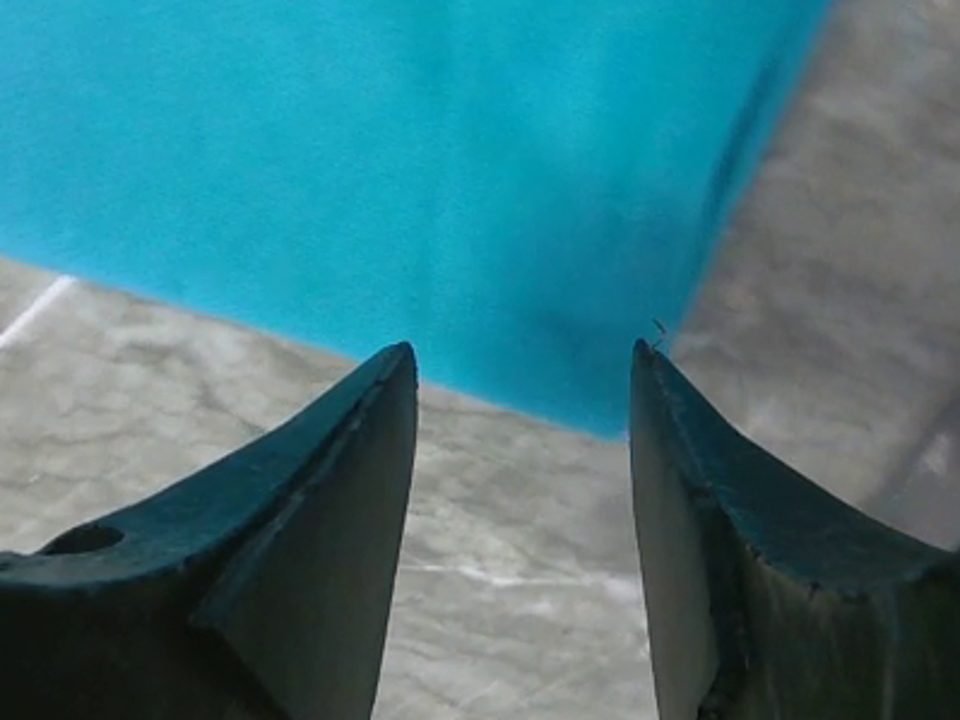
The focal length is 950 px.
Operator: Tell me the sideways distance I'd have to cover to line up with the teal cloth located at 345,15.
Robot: 1.2 in left
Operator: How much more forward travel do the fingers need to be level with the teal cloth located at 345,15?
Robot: 2.2 in
